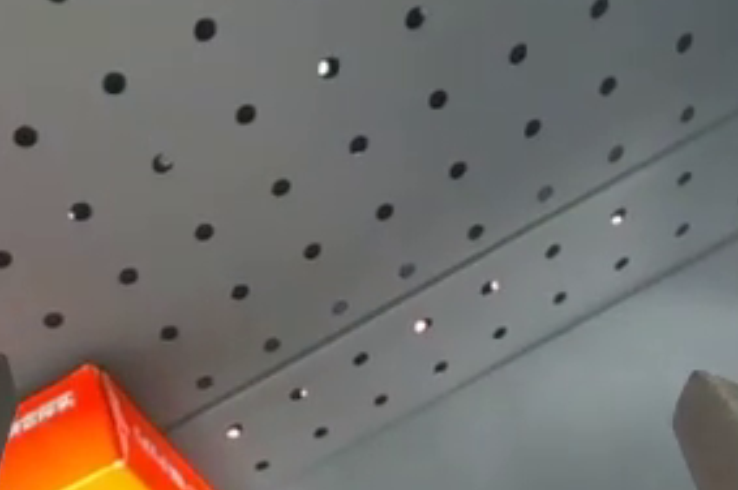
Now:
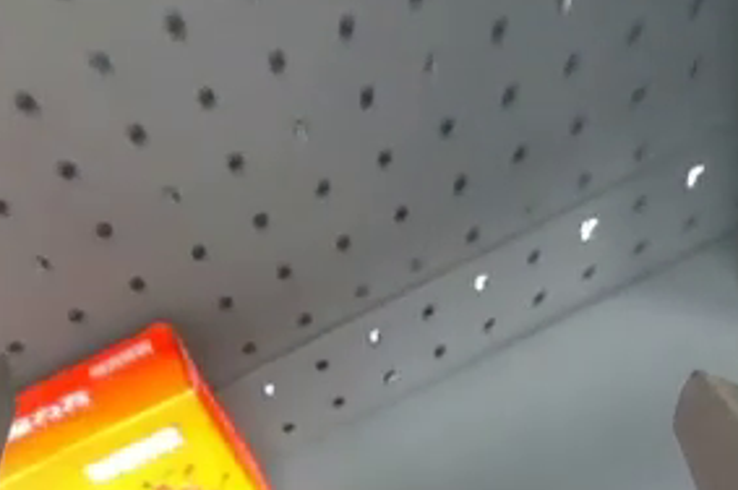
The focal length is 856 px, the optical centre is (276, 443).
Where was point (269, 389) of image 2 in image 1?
[232, 432]
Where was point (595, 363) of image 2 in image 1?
[630, 376]
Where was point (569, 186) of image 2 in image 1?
[596, 162]
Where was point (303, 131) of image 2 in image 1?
[248, 118]
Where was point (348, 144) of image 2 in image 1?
[308, 131]
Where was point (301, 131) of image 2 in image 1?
[245, 118]
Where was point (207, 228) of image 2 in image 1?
[133, 247]
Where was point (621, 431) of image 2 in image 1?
[664, 465]
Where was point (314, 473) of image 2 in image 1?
out of view
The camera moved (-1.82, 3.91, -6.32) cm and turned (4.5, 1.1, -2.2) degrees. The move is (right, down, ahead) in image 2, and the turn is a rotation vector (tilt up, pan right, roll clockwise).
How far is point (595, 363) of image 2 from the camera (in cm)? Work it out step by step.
Same point in image 1: (630, 376)
Lens distortion: small
With the camera's turn undone = (630, 376) rotated by (-4.5, -1.1, 2.2) degrees = (611, 457)
Disparity in y = 457 - 363 = 94 px
Pixels from centre = 457 - 443 = 14 px
Depth = (focal length * move down - pixels from centre * move ahead) / disparity = (856 * 3.91 - 14 * (-6.32)) / 94 = (3346.96 - (-88.48)) / 94 = 3435.44 / 94 = 36.5 cm
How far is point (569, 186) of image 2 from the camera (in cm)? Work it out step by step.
Same point in image 1: (596, 162)
Lens distortion: small
With the camera's turn undone = (596, 162) rotated by (-4.5, -1.1, 2.2) degrees = (580, 248)
Disparity in y = 248 - 186 = 62 px
Pixels from centre = 248 - 443 = -195 px
Depth = (focal length * move down - pixels from centre * move ahead) / disparity = (856 * 3.91 - (-195) * (-6.32)) / 62 = (3346.96 - 1232.4) / 62 = 2114.56 / 62 = 34.1 cm
